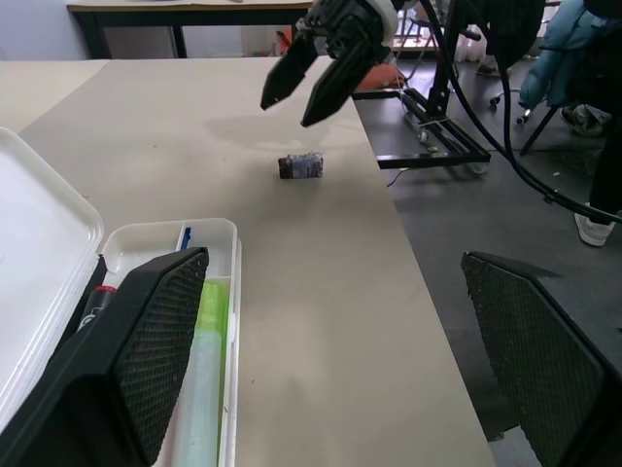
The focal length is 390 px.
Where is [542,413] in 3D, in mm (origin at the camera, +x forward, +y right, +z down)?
(69, 42, 33)

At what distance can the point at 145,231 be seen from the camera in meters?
0.269

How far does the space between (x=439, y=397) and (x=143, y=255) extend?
203 millimetres

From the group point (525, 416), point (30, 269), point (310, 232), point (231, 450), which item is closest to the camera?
point (525, 416)

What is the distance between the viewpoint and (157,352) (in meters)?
0.070

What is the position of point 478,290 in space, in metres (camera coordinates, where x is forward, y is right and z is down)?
(0.097, 0.043, 0.014)

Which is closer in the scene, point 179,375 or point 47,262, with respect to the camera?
point 179,375

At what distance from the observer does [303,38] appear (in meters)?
0.320

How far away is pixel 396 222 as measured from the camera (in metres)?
0.302

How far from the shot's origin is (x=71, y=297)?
212 millimetres

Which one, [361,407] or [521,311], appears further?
[361,407]

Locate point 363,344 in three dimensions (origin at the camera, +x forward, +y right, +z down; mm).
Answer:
(212, 30, 61)

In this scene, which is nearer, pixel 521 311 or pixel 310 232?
pixel 521 311

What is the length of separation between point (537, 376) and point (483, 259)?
0.032 m

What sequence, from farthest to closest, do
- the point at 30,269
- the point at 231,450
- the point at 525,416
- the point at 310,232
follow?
the point at 310,232, the point at 30,269, the point at 231,450, the point at 525,416

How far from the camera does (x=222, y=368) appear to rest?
18.7cm

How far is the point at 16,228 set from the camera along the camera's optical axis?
20.2cm

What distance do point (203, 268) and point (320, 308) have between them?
0.445 feet

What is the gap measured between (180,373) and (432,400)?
14.8 cm

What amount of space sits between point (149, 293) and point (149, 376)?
14 millimetres

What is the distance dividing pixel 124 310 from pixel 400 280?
20.8cm

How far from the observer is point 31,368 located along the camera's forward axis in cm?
17.7

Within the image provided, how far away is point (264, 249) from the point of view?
270 millimetres
